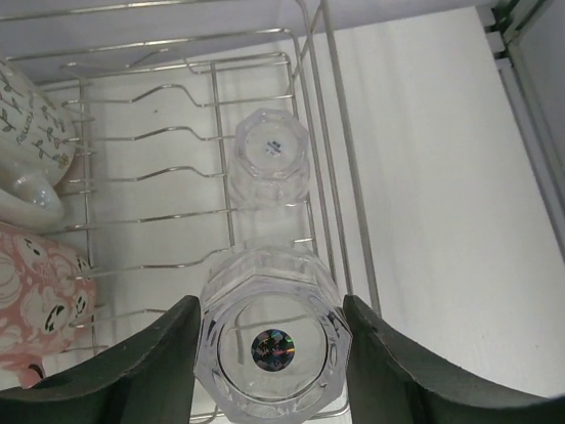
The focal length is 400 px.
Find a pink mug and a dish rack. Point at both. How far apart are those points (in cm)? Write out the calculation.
Pink mug: at (22, 301), depth ≈ 21.1 cm
Dish rack: at (156, 107), depth ≈ 34.6 cm
Offset across the image ≈ 15.4 cm
Depth offset = 34.6 − 21.1 = 13.5 cm
Total distance = √(offset across the image² + depth offset²) = √(15.4² + 13.5²) = 20.5 cm
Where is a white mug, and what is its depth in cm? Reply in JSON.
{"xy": [12, 149], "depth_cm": 25.1}
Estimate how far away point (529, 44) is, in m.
0.384
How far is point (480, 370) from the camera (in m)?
0.317
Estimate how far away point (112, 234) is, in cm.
32.7
